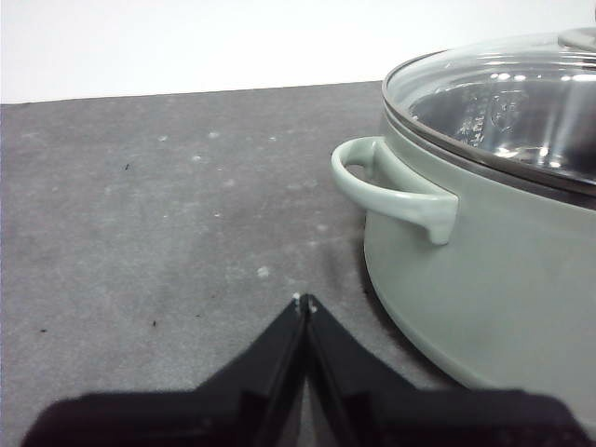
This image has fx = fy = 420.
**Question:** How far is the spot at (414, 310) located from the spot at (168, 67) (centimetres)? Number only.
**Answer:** 63.4

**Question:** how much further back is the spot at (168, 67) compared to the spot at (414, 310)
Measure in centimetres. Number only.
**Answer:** 47.5

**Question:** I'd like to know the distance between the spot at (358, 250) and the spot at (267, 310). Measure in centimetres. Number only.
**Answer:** 9.7

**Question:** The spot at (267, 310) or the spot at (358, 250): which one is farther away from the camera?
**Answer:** spot at (358, 250)

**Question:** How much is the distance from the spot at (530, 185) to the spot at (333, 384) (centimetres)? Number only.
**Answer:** 11.5

